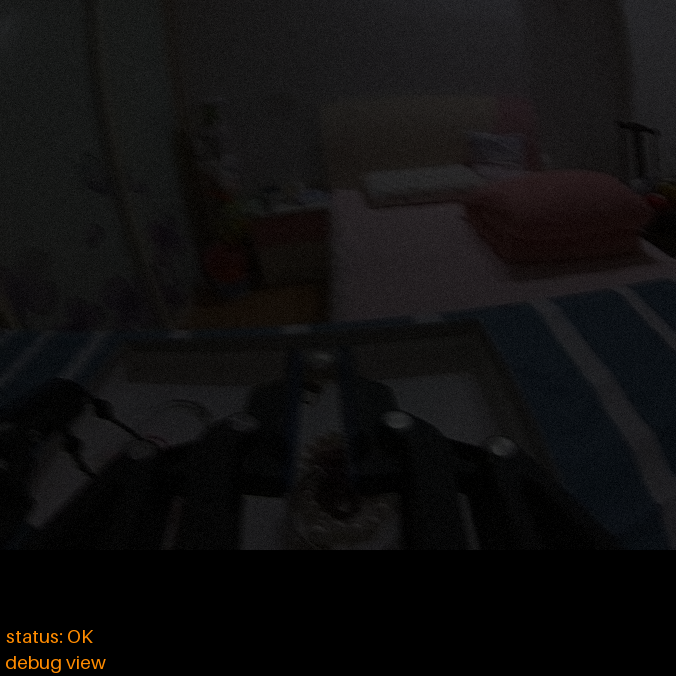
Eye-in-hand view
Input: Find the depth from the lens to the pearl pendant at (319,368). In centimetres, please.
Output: 12.1 centimeters
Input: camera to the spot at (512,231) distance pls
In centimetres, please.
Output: 98.4 centimeters
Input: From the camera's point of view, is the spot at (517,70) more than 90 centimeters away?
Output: yes
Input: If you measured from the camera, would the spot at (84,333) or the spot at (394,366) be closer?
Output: the spot at (394,366)
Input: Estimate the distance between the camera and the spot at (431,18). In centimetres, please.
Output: 164.0 centimeters
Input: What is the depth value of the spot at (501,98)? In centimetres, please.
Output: 181.5 centimeters
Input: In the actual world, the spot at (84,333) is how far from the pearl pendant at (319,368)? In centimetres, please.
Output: 41.0 centimeters
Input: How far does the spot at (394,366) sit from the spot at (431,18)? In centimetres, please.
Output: 226.6 centimeters
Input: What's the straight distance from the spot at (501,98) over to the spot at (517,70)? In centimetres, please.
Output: 28.5 centimeters
